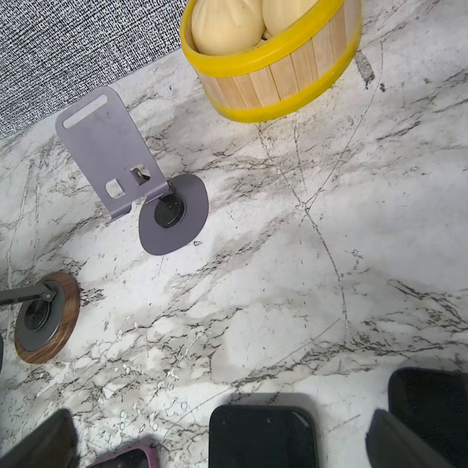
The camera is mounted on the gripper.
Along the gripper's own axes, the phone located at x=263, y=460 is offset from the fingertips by 0.02 meters right, 0.10 meters down and 0.05 meters forward.
